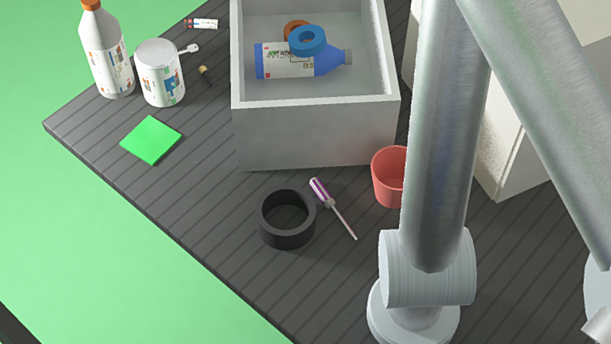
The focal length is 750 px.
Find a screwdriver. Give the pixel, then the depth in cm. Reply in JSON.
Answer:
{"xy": [329, 203], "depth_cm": 123.0}

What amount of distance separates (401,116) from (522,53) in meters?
0.690

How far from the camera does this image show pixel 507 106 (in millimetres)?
1099

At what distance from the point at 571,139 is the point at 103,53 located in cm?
86.2

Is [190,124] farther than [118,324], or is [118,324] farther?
[118,324]

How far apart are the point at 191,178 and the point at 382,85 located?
14.11 inches

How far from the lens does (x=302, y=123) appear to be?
46.77 inches

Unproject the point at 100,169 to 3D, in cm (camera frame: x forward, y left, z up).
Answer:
(128.9, 35.1, 0.4)

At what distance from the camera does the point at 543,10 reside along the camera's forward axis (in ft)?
2.167

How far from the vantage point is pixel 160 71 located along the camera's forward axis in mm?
1282

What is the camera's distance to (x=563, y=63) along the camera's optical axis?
656mm

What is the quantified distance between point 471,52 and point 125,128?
0.771 metres

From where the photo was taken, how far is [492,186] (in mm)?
1234

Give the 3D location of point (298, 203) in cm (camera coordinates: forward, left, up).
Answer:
(123.7, 1.2, -5.2)

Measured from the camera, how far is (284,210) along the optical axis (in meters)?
1.243

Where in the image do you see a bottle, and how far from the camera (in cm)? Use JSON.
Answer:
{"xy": [295, 66], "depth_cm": 135.4}

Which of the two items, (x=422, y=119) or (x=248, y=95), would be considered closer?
(x=422, y=119)

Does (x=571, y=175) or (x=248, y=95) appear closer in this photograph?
(x=571, y=175)

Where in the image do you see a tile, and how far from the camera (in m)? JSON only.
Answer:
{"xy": [150, 140], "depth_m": 1.317}

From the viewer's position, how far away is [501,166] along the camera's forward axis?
1.182 meters
